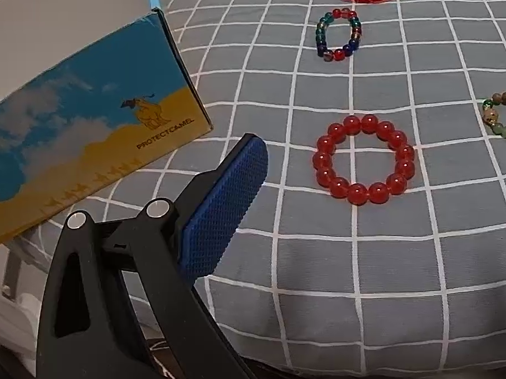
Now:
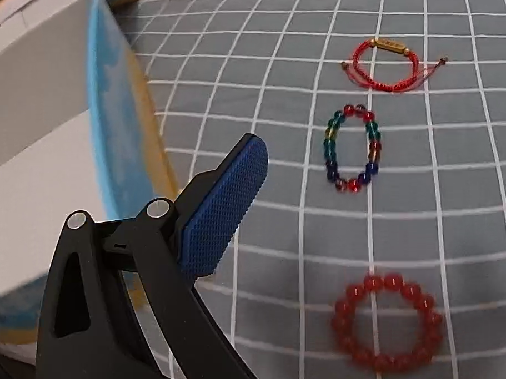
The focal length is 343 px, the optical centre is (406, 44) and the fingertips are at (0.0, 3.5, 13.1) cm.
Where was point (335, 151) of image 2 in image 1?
[325, 35]
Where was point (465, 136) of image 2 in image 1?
[429, 27]
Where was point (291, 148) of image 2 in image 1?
[290, 37]
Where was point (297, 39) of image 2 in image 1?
out of view
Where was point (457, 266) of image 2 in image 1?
[426, 109]
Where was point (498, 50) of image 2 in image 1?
out of view
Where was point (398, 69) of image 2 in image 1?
out of view
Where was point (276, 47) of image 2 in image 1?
out of view
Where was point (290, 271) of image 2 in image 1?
[280, 121]
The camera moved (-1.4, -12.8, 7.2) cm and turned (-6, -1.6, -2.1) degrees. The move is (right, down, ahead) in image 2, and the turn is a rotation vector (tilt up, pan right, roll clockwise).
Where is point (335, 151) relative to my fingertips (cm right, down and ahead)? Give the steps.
Match in image 1: (325, 35)
Lens distortion: small
Corrected for the turn = (325, 35) rotated by (6, 1.6, 2.1) degrees = (335, -4)
Shift in y = -4 - 151 = -155 px
Pixels from centre = -4 - 44 = -48 px
Depth = (focal length * move down - pixels from centre * move ahead) / shift = (343 * (-12.8) - (-48) * 7.2) / (-155) = (-4390.4 - (-345.6)) / (-155) = -4044.8 / (-155) = 26.1 cm
Right of the camera ~ -5.6 cm
Down from the camera ~ 8.6 cm
Offset = (right, down, depth) - fingertips = (-5.6, 8.6, 26.1) - (0.0, 3.5, 13.1) = (-5.6, 5.1, 13.0) cm
Would closing now pinch that exact spot? no
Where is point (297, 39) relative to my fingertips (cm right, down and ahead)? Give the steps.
Match in image 1: out of view, so can't triangulate
Depth ~ 34.0 cm
Right of the camera ~ -11.2 cm
Down from the camera ~ -0.5 cm
Offset = (right, down, depth) - fingertips = (-11.2, -0.5, 34.0) - (0.0, 3.5, 13.1) = (-11.2, -4.0, 20.9) cm
Would closing now pinch that exact spot? no
